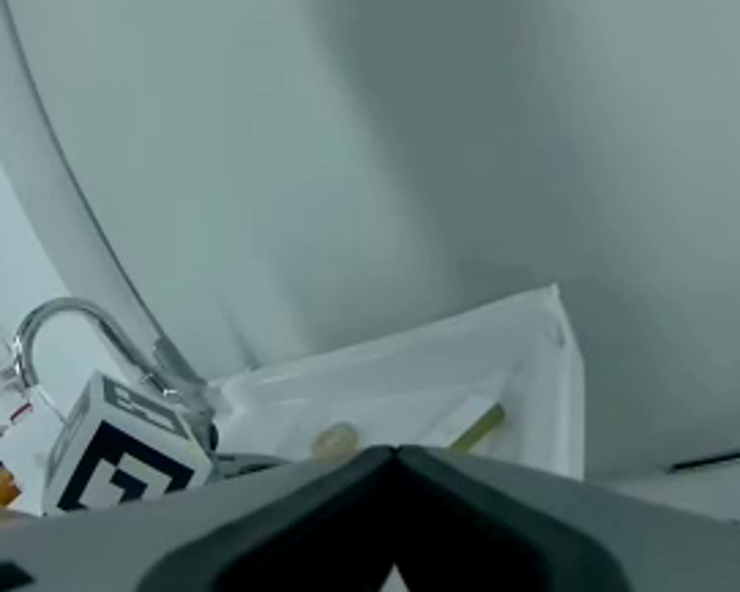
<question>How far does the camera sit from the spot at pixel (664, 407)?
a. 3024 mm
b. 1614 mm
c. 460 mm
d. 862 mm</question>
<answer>c</answer>
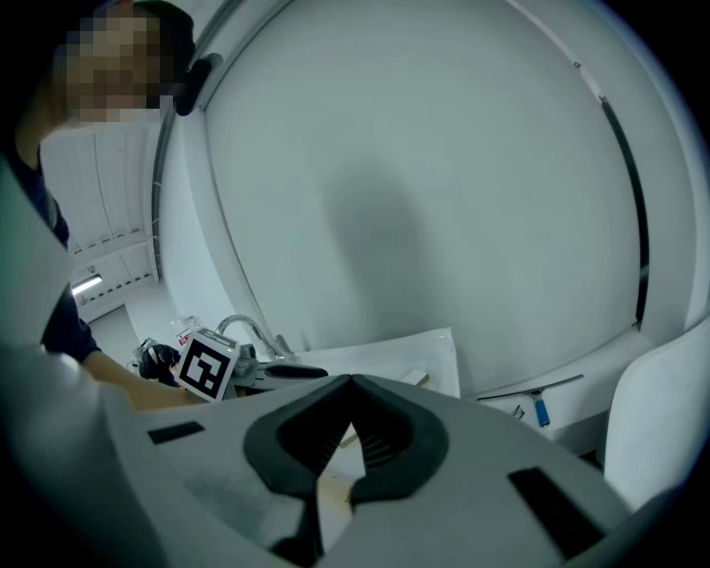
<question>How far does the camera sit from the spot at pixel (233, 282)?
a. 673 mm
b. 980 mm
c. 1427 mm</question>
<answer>a</answer>
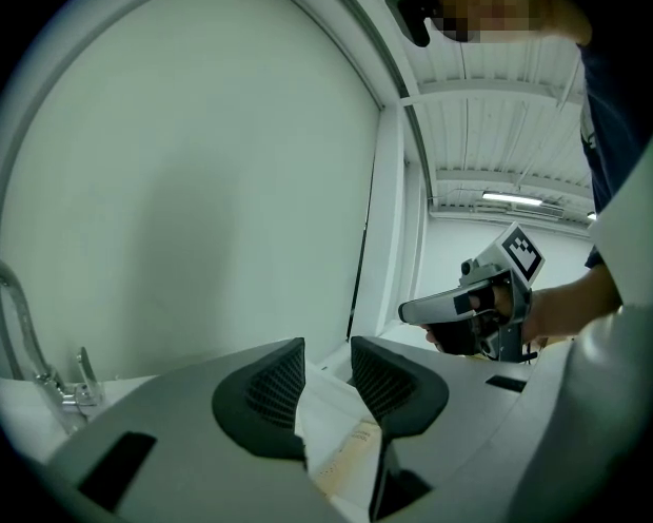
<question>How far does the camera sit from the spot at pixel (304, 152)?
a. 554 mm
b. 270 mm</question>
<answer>a</answer>
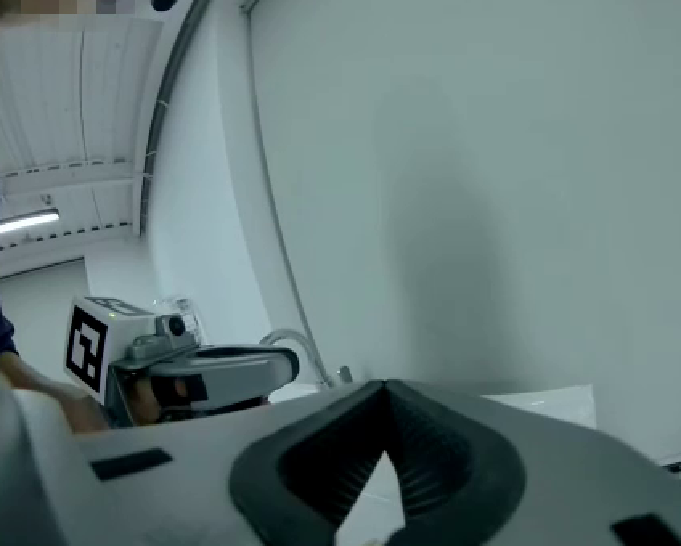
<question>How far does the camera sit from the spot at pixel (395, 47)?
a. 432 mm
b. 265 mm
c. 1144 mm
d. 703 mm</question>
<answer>a</answer>
